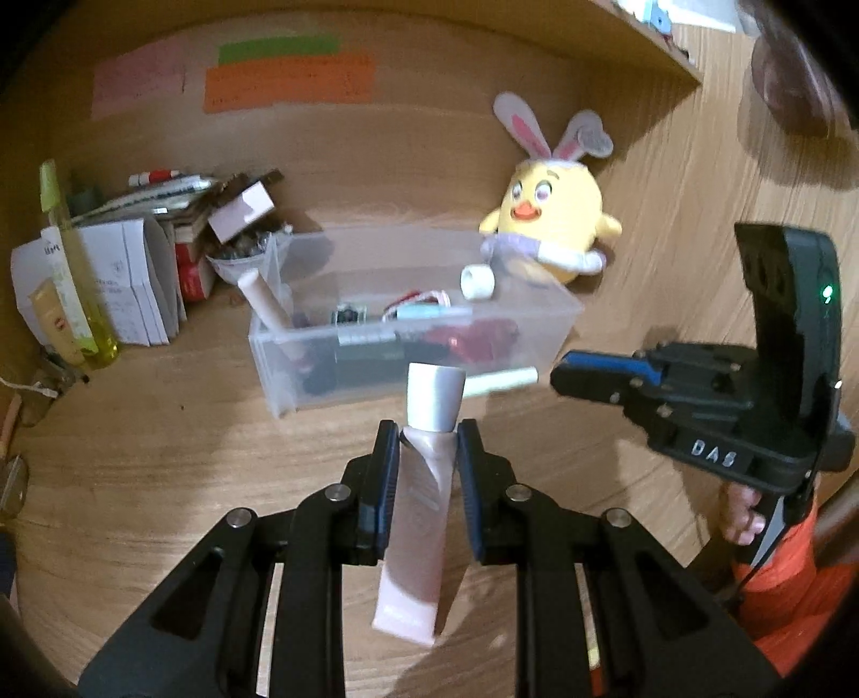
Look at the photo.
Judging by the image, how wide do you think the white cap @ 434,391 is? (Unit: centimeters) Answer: 2.0
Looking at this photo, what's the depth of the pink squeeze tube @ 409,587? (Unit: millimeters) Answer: 111
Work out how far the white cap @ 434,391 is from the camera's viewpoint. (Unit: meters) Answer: 0.115
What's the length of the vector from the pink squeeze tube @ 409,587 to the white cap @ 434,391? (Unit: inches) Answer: 3.3
